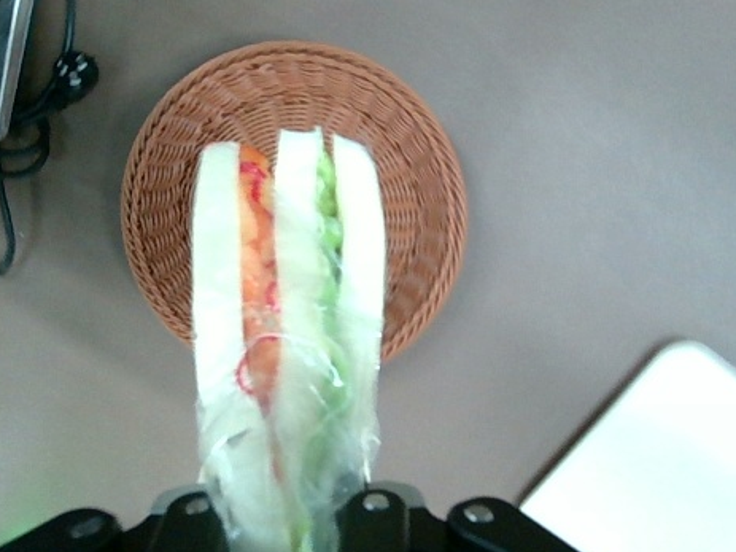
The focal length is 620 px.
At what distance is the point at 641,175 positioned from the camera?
0.554 meters

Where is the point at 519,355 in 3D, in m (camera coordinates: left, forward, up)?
(-0.146, 0.601, -0.077)

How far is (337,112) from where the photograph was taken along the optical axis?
1.773 ft

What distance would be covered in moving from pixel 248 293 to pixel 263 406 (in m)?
0.024

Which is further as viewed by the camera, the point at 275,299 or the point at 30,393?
the point at 30,393

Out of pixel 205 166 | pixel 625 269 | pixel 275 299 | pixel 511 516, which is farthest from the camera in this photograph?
pixel 625 269

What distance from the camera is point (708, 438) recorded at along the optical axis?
2.005 ft

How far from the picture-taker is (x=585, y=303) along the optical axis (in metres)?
0.585

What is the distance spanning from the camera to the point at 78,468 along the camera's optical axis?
2.136ft

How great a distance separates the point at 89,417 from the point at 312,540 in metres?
0.594

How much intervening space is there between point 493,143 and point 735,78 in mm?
217

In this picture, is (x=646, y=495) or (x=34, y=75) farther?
(x=646, y=495)

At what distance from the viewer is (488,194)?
56.4cm

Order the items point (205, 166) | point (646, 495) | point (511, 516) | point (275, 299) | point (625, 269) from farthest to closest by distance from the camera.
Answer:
point (646, 495)
point (625, 269)
point (205, 166)
point (275, 299)
point (511, 516)

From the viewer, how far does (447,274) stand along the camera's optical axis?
0.533 metres

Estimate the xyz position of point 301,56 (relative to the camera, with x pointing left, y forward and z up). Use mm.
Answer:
(54, 493, 178)

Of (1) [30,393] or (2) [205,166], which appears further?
(1) [30,393]

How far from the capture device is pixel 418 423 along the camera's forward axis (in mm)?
622

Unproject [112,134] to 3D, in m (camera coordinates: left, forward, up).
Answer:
(0.237, 0.564, 0.131)

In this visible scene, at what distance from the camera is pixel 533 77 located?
53.7 centimetres

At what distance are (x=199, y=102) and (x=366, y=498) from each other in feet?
1.517

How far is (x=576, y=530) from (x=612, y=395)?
15.1 centimetres

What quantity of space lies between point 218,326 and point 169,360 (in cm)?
51.8
